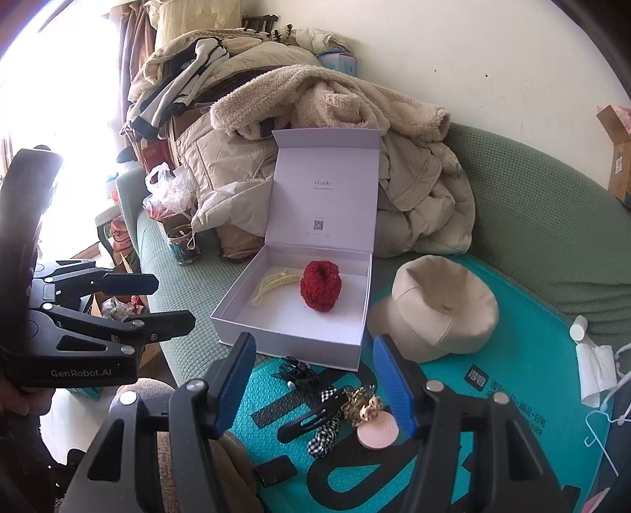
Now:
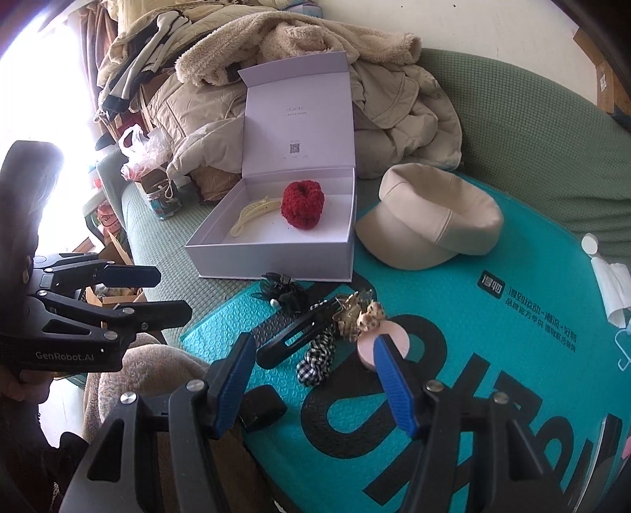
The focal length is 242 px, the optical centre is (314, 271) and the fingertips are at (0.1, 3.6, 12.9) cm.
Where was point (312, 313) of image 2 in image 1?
[324, 404]
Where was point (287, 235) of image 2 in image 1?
[304, 314]
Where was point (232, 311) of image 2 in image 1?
[251, 384]
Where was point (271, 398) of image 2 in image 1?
[287, 465]
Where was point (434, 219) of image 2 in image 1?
[436, 327]
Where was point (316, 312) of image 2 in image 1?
[328, 402]
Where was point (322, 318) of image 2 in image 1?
[331, 406]
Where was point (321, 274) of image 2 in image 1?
[333, 362]
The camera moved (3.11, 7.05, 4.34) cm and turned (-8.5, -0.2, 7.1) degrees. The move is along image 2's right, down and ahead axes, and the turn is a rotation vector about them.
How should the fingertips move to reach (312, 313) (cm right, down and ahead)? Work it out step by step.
In image 1: (324, 404)
Lens distortion: too large to triangulate
Estimated depth ≈ 21.9 cm
Right of the camera = (x - centre x) · depth / focal length = (312 - 314) · 21.9 / 242 = -0.2 cm
Down from the camera = (y - centre y) · depth / focal length = (313 - 271) · 21.9 / 242 = 3.8 cm
From the fingertips = (right, down, depth) - fingertips = (-0.2, 3.8, 21.9) - (0.1, 3.6, 12.9) = (-0.3, 0.2, 9.0) cm
Between the fingers? no
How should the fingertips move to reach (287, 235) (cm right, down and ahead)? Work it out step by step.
In image 1: (304, 314)
Lens distortion: small
Without the rotation = (304, 314) rotated by (8.5, 0.2, -7.1) degrees = (308, 279)
Parallax in y = 279 - 235 = 44 px
Pixels from centre = 279 - 271 = 8 px
Depth = (focal length · move down - pixels from centre · move ahead) / parallax = (242 · 7.05 - 8 · 4.34) / 44 = (1706.1 - 34.72) / 44 = 1671.38 / 44 = 38.0 cm
Right of the camera = (x - centre x) · depth / focal length = (287 - 314) · 38.0 / 242 = -4.2 cm
Down from the camera = (y - centre y) · depth / focal length = (235 - 271) · 38.0 / 242 = -5.7 cm
From the fingertips = (right, down, depth) - fingertips = (-4.2, -5.7, 38.0) - (0.1, 3.6, 12.9) = (-4.3, -9.3, 25.1) cm
Between the fingers? no
